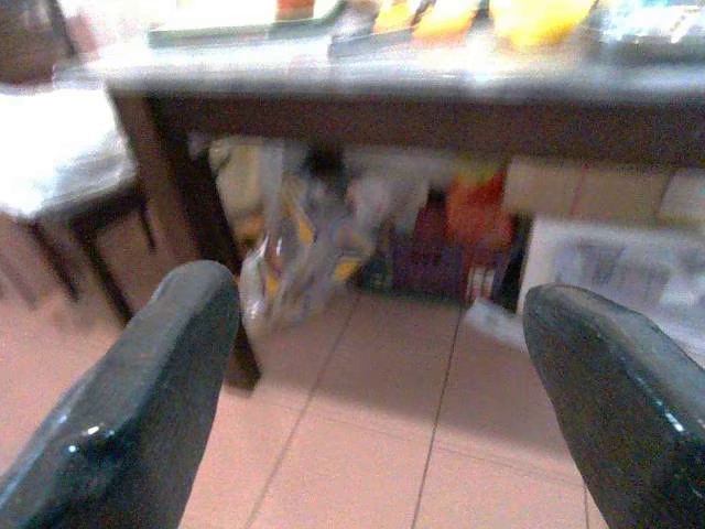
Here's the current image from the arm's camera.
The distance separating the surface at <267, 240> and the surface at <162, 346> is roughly one hundred eight centimetres.
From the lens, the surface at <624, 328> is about eight centimetres away.
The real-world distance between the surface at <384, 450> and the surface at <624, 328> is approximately ninety centimetres.
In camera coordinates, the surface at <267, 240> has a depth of one hundred twelve centimetres.
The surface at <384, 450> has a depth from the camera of ninety centimetres.
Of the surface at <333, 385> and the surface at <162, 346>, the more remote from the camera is the surface at <333, 385>.
